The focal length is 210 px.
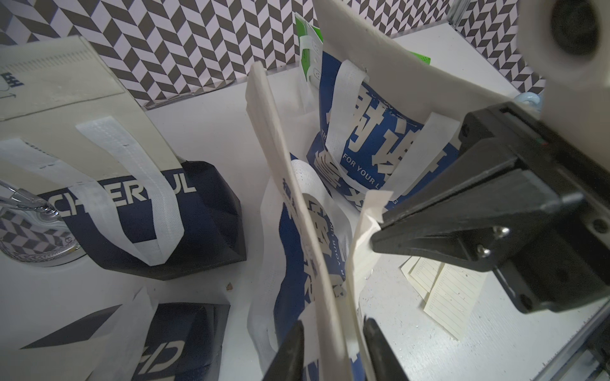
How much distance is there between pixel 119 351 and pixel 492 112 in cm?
28.2

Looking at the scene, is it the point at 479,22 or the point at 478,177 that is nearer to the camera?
the point at 478,177

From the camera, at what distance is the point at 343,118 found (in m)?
0.247

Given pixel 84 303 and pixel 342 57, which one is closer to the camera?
pixel 342 57

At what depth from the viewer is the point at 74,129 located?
0.148m

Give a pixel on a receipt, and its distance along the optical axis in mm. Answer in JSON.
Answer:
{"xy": [453, 295], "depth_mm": 346}

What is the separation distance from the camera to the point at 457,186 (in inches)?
4.35

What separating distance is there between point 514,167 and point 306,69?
45.9 cm

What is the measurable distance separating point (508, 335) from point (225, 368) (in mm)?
421

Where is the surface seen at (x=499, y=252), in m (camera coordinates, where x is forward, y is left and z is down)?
(0.120, -0.098, 0.025)

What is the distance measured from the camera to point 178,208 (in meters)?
0.204

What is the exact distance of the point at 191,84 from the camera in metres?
0.458

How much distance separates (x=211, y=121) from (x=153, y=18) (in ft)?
0.533

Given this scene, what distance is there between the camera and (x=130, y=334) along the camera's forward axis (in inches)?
6.09

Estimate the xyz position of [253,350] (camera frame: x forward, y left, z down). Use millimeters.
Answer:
(292, 97, 188)

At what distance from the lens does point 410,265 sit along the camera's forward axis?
14.07 inches

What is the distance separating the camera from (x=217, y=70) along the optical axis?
0.461 metres

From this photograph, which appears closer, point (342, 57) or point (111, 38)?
point (342, 57)
